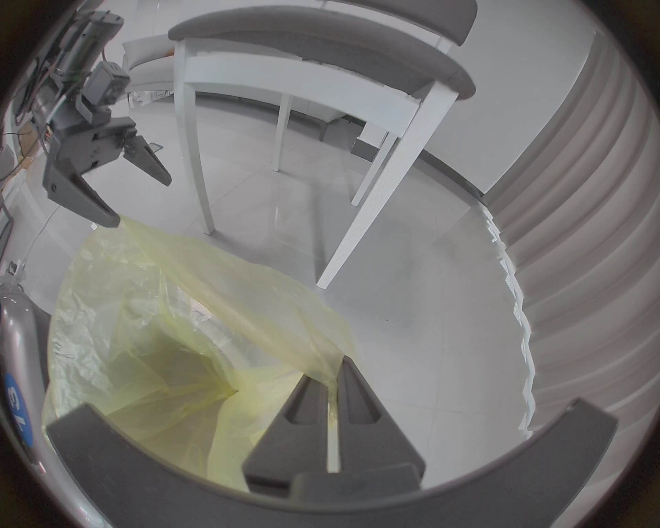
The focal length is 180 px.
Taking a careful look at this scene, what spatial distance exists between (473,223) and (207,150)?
1.61 m

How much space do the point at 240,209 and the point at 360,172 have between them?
0.61 m

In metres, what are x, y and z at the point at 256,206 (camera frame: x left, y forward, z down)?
(0.224, 0.505, -0.178)

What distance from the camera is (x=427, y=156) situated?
1347 mm

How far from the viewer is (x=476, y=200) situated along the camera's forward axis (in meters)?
1.42

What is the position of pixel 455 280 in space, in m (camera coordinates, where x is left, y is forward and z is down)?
(-0.499, 0.619, 0.062)

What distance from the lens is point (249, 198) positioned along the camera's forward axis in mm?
517

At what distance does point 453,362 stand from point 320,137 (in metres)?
1.20

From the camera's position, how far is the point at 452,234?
80.6cm

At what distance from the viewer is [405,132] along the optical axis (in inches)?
5.80

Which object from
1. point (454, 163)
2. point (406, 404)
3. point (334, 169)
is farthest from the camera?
point (454, 163)

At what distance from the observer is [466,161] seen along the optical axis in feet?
4.00

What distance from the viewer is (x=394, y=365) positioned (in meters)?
0.38

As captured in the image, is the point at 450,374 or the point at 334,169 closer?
the point at 450,374

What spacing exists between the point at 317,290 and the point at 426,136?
0.36 metres

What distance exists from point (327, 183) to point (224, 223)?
0.42 m

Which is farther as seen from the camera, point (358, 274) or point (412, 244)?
point (412, 244)

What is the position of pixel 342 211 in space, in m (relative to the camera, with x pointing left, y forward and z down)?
(-0.044, 0.611, -0.187)

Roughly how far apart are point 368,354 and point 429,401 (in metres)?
0.22

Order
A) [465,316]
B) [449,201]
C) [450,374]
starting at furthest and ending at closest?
[449,201] → [465,316] → [450,374]

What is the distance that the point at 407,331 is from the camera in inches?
17.27

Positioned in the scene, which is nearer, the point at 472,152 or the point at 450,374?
the point at 450,374

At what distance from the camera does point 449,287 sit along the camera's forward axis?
586 mm
